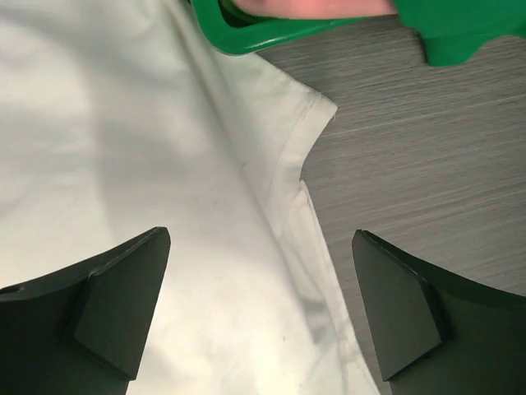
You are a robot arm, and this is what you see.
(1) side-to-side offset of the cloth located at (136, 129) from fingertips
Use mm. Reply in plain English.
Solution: The left/right gap between the gripper fingers and the cloth located at (136, 129) measures 83 mm left.
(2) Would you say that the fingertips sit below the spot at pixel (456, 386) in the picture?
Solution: No.
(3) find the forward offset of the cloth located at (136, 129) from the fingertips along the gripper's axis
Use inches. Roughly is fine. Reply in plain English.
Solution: Along where the gripper points, the separation between its tips and the cloth located at (136, 129) is 3 in.
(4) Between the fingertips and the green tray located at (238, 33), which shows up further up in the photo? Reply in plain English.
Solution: In the photo, the green tray located at (238, 33) appears further up.
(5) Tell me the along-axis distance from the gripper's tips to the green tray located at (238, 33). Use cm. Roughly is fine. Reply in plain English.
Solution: The approach depth from the fingertips to the green tray located at (238, 33) is about 7 cm.
